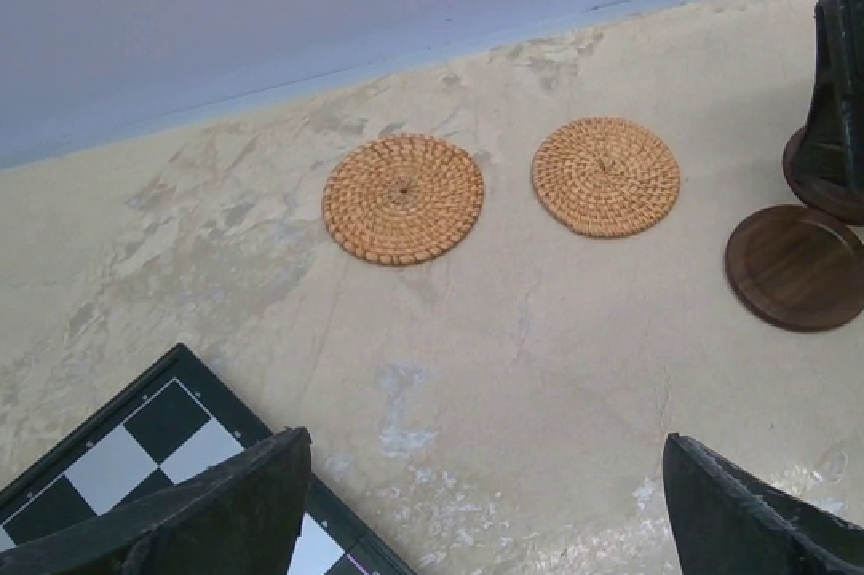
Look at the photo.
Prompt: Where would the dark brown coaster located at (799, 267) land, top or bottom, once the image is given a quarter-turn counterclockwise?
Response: top

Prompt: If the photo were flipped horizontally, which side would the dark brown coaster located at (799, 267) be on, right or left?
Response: left

